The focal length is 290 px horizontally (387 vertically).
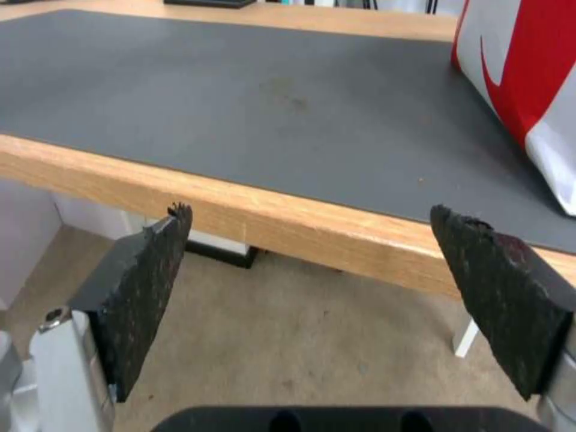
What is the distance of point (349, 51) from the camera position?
421mm

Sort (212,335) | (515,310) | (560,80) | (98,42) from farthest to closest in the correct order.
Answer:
(212,335), (98,42), (560,80), (515,310)

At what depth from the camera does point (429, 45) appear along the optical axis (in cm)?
43.9

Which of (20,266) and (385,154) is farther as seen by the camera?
(20,266)

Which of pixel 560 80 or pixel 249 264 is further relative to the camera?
pixel 249 264

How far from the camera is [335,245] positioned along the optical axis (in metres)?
0.177

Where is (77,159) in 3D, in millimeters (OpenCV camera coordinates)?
(-166, -34, 227)

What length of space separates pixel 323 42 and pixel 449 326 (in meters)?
0.970

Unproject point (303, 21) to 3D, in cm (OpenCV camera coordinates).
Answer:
(3.0, -29.1, 57.4)

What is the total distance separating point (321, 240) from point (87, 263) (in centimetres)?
141.5

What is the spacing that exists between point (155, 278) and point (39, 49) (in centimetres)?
51.2

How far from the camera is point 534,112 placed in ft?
0.621

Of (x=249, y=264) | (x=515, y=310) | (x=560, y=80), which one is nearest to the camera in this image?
(x=515, y=310)

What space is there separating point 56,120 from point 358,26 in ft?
1.577

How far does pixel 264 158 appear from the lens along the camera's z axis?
22.4 centimetres

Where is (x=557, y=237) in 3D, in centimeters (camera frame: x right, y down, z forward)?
(15.2, 0.8, 16.4)

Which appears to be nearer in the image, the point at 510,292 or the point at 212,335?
the point at 510,292

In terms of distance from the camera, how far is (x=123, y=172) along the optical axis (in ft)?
0.697

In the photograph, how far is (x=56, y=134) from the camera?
0.254m

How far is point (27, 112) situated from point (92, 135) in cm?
9.5

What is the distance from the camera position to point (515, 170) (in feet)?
0.684

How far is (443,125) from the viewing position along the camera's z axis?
257 mm

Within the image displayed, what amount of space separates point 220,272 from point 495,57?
3.761ft
